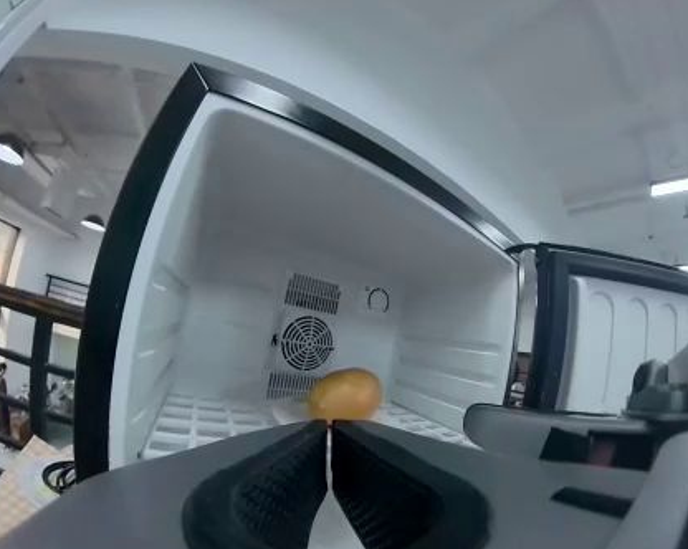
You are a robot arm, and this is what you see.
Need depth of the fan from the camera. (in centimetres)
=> 36 centimetres.
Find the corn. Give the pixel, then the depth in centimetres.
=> Corn not found.
